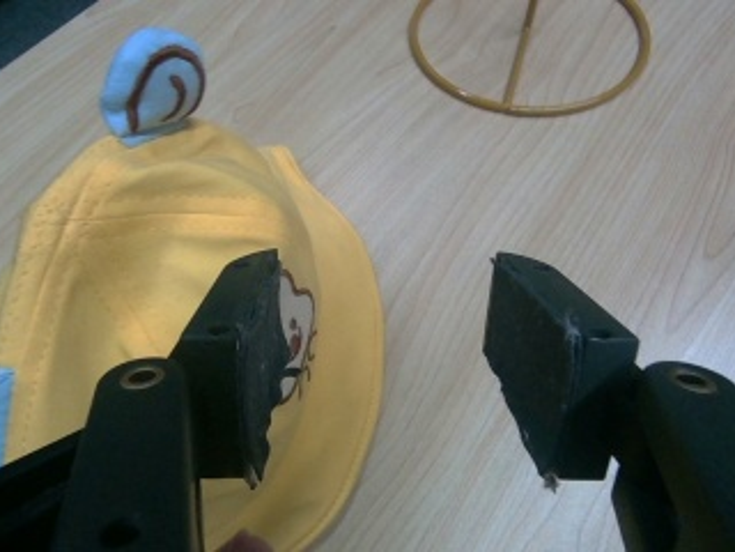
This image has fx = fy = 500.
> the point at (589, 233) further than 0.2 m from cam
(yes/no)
Yes.
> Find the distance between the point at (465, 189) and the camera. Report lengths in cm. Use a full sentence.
From the lens, the point at (465, 189) is about 29.5 cm away.
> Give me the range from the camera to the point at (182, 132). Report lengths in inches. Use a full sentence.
Measured from the camera, the point at (182, 132) is 6.7 in away.
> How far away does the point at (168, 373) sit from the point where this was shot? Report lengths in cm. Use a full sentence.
In camera coordinates, the point at (168, 373) has a depth of 7.0 cm.
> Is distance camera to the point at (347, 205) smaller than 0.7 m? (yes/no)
Yes.
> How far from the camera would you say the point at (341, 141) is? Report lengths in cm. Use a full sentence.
Along the camera's viewing axis, the point at (341, 141) is 31.6 cm out.
